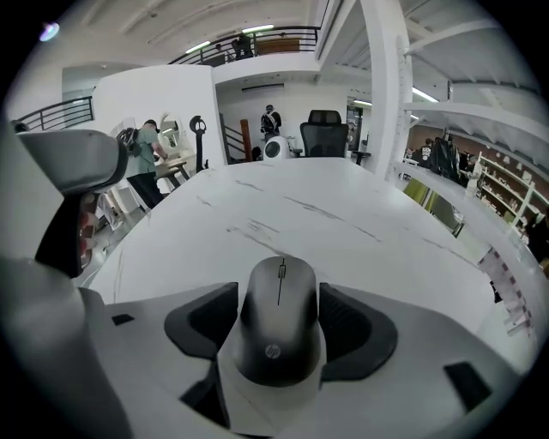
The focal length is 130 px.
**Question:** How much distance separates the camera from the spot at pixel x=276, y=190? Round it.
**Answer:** The spot at pixel x=276, y=190 sits about 30 cm away.

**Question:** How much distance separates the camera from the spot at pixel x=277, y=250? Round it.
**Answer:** The spot at pixel x=277, y=250 sits about 16 cm away.

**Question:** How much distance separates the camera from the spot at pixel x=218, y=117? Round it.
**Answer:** The spot at pixel x=218, y=117 sits about 150 cm away.

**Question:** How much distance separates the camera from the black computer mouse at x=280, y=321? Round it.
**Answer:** The black computer mouse at x=280, y=321 sits about 6 cm away.

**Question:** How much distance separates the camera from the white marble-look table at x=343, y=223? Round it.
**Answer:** The white marble-look table at x=343, y=223 sits about 19 cm away.

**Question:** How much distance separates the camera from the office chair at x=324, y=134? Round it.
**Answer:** The office chair at x=324, y=134 sits about 116 cm away.

